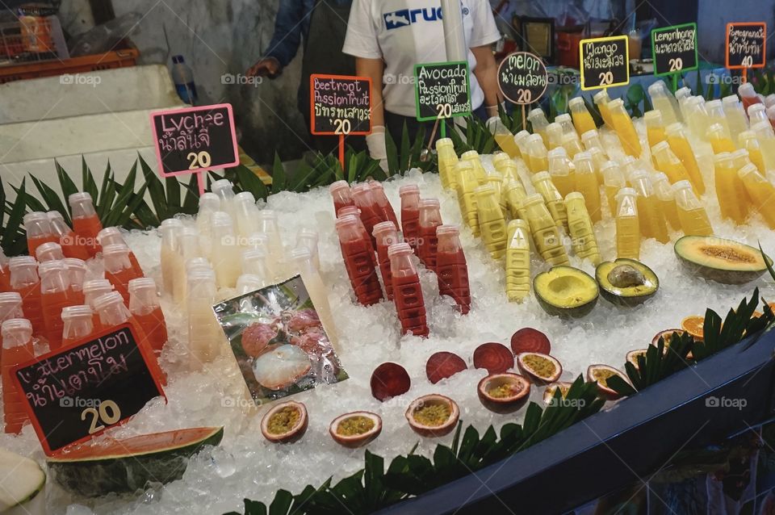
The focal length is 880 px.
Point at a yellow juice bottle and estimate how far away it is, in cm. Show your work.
Pixel: (518, 261)
Edge pixels: (517, 301), (519, 219)
Size in the image = √((519 - 517)² + (301 - 219)²) = 82 px
True size ≈ 11.8 cm
Distance from the camera = focal length · true size / size in the image = 880 · 11.8 / 82 = 126.6 cm
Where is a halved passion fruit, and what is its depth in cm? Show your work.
Pixel: (355, 429)
Edge pixels: (328, 432), (381, 424)
Size in the image = √((381 - 328)² + (432 - 424)²) = 54 px
True size ≈ 6.2 cm
Distance from the camera = focal length · true size / size in the image = 880 · 6.2 / 54 = 101.0 cm
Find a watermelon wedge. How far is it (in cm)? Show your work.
Pixel: (129, 461)
Edge pixels: (53, 477), (223, 437)
Size in the image = √((223 - 53)² + (477 - 437)²) = 175 px
True size ≈ 19.8 cm
Distance from the camera = focal length · true size / size in the image = 880 · 19.8 / 175 = 99.6 cm
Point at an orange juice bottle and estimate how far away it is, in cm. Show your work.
Pixel: (85, 220)
Edge pixels: (77, 193), (94, 253)
Size in the image = √((94 - 77)² + (253 - 193)²) = 62 px
True size ≈ 9.7 cm
Distance from the camera = focal length · true size / size in the image = 880 · 9.7 / 62 = 137.7 cm
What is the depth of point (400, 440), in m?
1.043
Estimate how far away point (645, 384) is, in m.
1.052
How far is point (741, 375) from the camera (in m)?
1.041
